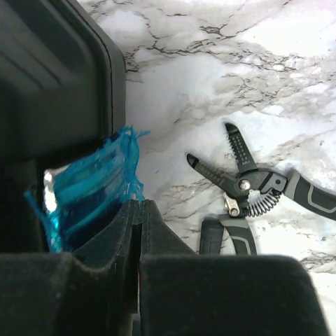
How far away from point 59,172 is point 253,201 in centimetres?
17.0

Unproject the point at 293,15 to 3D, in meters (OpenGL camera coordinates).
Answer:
(0.082, 0.100, -0.184)

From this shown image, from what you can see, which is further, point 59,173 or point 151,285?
point 59,173

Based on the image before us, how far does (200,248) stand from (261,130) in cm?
11.3

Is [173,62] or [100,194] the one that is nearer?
[100,194]

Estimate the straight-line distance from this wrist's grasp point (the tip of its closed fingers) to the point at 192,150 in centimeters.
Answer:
9.1

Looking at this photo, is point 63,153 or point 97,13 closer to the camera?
point 63,153

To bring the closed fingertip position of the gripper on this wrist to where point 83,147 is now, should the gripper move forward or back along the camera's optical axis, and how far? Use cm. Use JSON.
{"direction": "back", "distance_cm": 4.1}

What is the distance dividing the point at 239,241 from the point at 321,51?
15.1 centimetres

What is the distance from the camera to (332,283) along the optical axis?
0.24 meters

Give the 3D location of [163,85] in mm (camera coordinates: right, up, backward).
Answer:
(-3, 64, -213)

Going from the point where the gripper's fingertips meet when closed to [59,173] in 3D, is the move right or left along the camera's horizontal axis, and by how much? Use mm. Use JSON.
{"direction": "left", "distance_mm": 23}

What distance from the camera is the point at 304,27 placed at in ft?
0.61

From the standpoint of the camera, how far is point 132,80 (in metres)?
0.22

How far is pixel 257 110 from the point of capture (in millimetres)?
206

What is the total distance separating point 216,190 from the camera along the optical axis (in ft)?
0.76

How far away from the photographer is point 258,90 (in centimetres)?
20.2

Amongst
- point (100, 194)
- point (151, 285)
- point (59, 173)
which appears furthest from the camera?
point (100, 194)

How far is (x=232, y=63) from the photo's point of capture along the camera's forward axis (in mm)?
200

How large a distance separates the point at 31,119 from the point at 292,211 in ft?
0.69

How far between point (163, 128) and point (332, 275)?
0.617ft

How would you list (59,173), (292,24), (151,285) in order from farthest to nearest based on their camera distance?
(292,24) > (59,173) > (151,285)

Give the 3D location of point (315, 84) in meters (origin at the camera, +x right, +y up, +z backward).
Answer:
(0.102, 0.058, -0.194)

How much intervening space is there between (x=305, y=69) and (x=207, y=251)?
0.16m

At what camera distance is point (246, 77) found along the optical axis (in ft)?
0.66

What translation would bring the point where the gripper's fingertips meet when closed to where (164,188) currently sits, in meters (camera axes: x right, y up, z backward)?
(0.012, 0.003, -0.091)

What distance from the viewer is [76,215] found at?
0.10 metres
